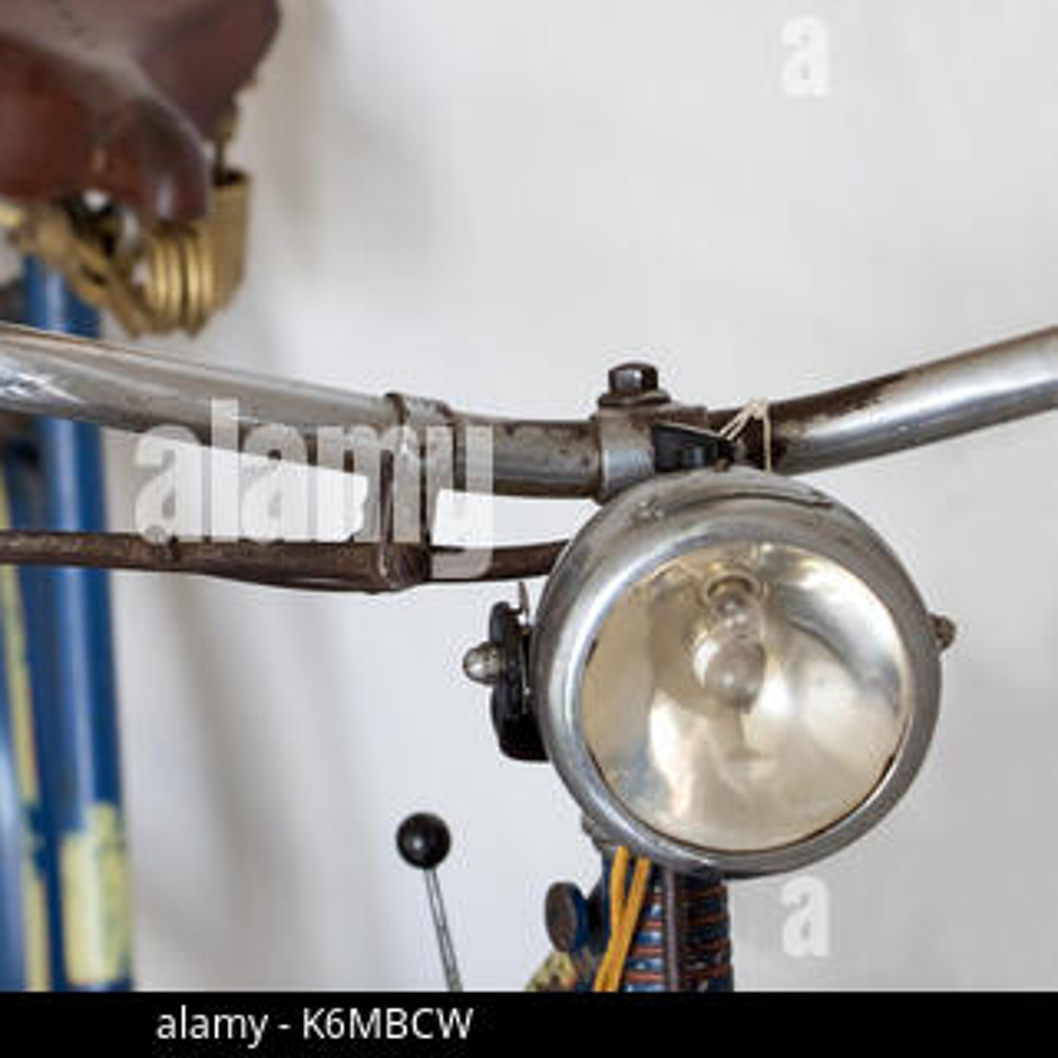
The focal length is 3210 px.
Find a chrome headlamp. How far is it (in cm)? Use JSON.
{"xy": [732, 672], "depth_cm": 80.8}
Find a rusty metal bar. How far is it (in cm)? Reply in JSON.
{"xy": [153, 560], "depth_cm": 85.0}
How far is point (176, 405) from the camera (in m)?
0.823
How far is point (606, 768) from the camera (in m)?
0.808
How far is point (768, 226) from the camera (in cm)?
118.3
